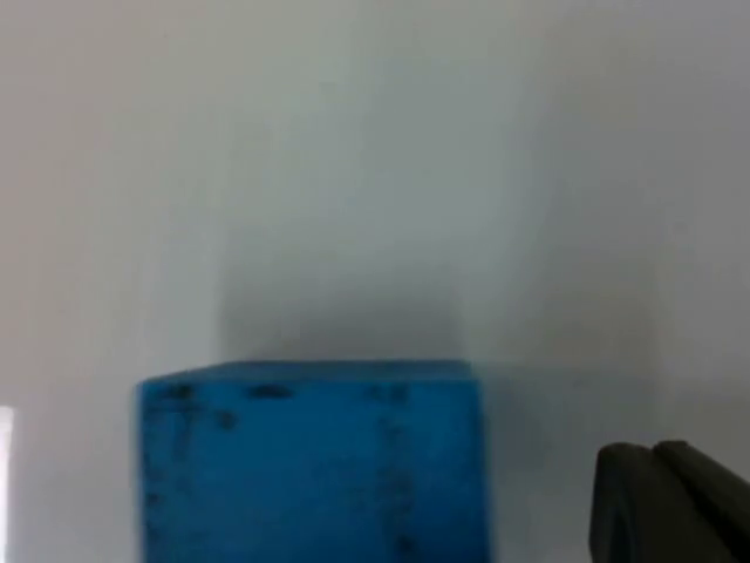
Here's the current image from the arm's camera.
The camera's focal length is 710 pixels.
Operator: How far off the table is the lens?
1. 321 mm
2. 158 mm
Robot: 2
